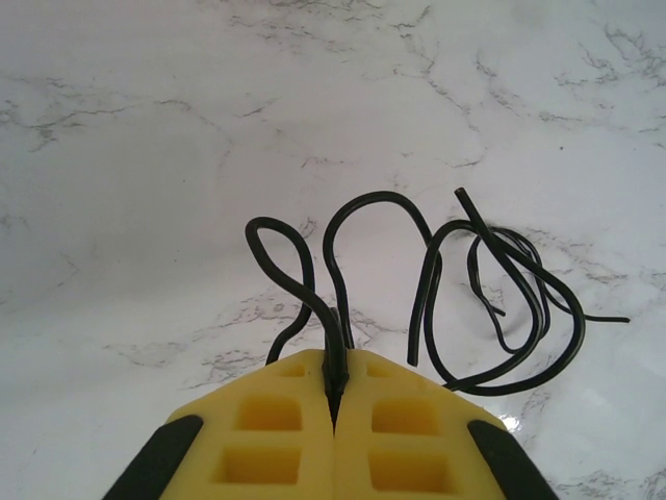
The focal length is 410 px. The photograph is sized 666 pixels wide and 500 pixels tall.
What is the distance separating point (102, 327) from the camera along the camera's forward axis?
0.649ft

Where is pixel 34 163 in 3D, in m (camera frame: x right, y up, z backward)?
(-0.148, 0.043, -0.200)

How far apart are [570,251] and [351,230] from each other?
0.139 meters

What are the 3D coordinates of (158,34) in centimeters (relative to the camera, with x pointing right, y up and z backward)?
(-9.3, 11.6, -21.8)

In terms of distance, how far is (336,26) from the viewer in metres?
0.236

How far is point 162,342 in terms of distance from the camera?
7.96 inches

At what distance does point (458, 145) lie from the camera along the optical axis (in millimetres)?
242

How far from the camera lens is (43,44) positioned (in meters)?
0.207

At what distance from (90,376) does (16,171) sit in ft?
0.352

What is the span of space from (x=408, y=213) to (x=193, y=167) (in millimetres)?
120

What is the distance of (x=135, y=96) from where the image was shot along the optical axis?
0.212 meters

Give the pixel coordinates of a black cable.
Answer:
(425, 286)

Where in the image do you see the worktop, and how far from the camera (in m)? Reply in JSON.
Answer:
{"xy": [156, 156], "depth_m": 0.211}

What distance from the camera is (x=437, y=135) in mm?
241

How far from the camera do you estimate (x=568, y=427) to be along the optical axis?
0.236 m

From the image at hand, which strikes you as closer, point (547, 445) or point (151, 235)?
point (151, 235)

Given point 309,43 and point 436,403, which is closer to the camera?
point 436,403

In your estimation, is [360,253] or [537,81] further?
[537,81]

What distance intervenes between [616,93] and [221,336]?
0.963ft
